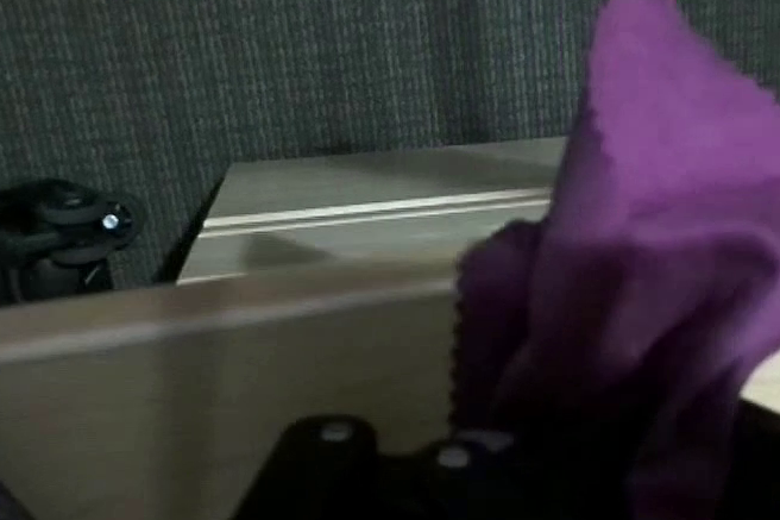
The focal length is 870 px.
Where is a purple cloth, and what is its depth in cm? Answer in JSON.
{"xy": [716, 232], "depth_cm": 12.1}
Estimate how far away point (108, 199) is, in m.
0.793
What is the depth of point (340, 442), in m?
0.126
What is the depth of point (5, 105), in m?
0.796
